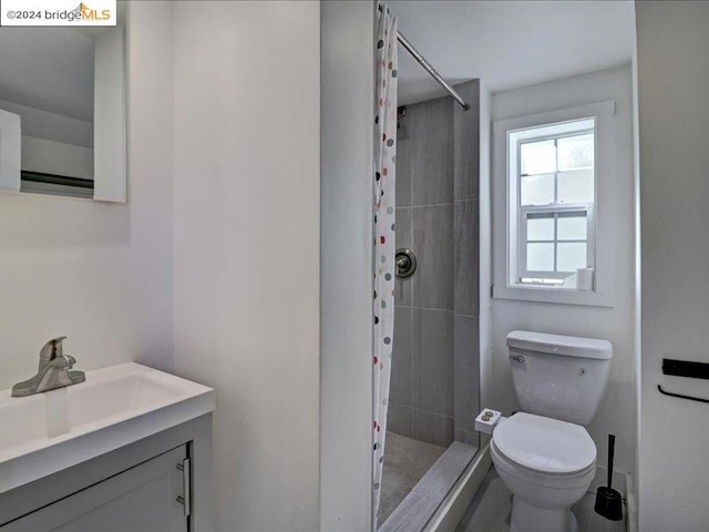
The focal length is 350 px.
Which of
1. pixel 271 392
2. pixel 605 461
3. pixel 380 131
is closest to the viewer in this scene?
pixel 271 392

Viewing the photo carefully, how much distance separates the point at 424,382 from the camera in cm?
222

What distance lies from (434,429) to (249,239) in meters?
1.79

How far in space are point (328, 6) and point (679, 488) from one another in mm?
1888

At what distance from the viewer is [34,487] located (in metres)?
0.65

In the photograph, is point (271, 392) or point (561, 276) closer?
point (271, 392)

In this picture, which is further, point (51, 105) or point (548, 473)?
point (548, 473)

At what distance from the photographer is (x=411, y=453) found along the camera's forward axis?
6.93 feet

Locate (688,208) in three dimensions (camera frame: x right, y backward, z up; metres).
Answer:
(1.14, -1.19, 0.20)

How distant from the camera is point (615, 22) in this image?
1.49m

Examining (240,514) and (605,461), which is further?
(605,461)

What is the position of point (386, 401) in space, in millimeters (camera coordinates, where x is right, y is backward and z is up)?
(109, -1202, -468)

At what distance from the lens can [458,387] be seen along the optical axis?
208 centimetres

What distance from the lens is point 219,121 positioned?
1.10 m

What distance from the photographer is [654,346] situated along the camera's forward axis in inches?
48.8

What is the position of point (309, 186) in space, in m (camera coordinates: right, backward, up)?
(-0.11, -0.89, 0.20)

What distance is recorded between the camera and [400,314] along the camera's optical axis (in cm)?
230

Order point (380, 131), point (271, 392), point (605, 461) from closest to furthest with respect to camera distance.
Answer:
point (271, 392)
point (380, 131)
point (605, 461)

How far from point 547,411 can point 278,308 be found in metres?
1.62

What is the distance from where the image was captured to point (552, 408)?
70.9 inches

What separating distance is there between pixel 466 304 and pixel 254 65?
1.62 metres

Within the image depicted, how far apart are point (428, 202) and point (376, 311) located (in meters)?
1.28

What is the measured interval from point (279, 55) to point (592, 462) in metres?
1.81
